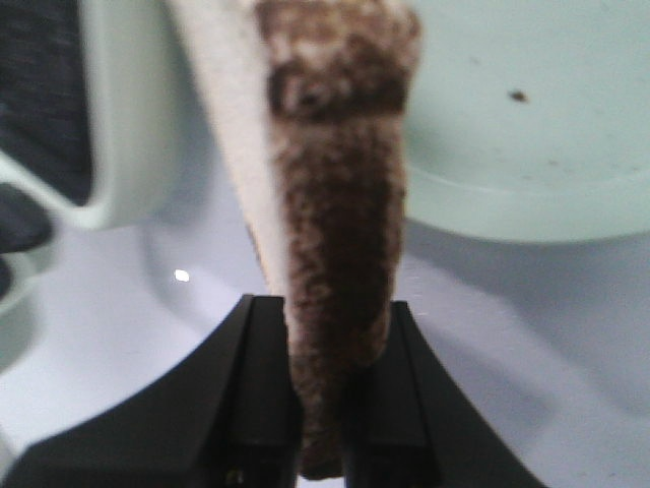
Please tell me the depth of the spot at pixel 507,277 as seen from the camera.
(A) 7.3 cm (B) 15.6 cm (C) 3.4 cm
B
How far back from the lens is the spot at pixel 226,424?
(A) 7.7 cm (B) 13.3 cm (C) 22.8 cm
A
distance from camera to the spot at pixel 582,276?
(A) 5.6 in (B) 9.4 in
A
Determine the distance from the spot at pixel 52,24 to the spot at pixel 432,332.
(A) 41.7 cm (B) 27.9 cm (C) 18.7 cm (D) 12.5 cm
C
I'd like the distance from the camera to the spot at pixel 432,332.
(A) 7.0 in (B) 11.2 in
A
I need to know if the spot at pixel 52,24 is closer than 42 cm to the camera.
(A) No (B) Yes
B
